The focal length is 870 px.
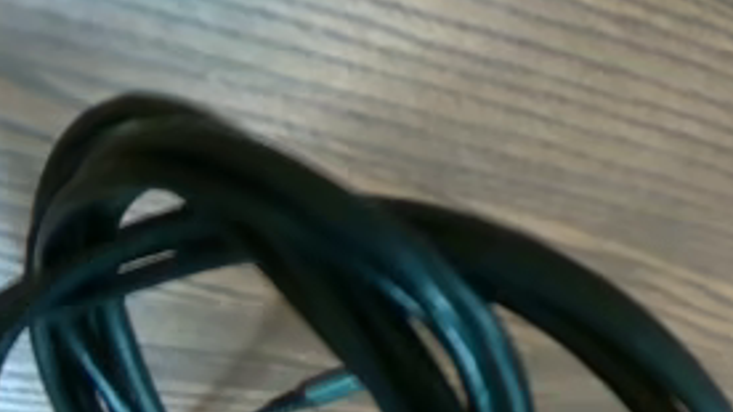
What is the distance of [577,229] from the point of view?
34.4cm

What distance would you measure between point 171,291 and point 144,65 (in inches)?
2.81

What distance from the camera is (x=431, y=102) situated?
0.296m

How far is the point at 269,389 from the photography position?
1.019ft

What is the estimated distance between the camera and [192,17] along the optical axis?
256 mm

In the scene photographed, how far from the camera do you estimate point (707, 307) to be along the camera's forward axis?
395 mm

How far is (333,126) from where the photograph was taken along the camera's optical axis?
285mm

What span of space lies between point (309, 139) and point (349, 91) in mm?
20

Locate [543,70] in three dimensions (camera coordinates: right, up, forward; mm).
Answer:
(65, 50, 310)

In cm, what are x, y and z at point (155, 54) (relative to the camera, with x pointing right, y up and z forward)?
(-5.8, 4.3, 25.5)

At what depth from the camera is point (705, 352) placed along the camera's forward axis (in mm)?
406

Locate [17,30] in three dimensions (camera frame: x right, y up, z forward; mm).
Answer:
(-88, 45, 240)

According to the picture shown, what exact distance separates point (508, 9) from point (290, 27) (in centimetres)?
7.8

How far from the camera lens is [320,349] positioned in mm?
314

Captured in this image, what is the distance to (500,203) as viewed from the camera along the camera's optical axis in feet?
1.061
